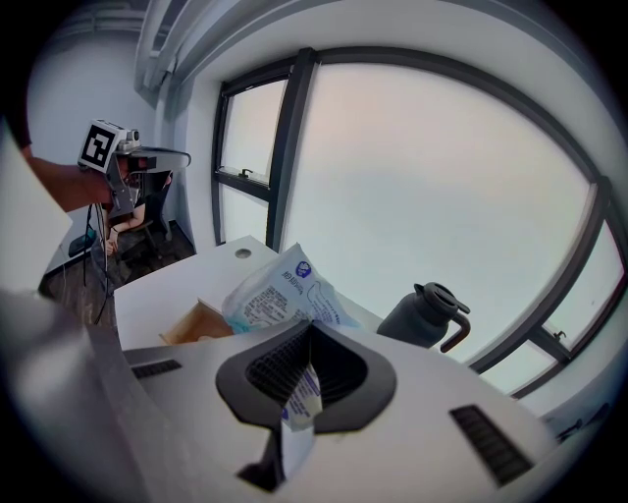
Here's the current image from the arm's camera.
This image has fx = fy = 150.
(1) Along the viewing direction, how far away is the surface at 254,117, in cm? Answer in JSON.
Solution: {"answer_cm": 78.7}
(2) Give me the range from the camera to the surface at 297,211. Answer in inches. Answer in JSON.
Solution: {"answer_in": 35.3}
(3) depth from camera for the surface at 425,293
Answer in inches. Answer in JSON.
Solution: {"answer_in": 10.6}
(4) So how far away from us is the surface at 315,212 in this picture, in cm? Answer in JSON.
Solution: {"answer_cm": 82.8}
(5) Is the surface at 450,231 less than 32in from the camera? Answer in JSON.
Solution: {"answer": true}
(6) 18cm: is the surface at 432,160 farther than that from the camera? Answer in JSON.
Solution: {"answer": true}
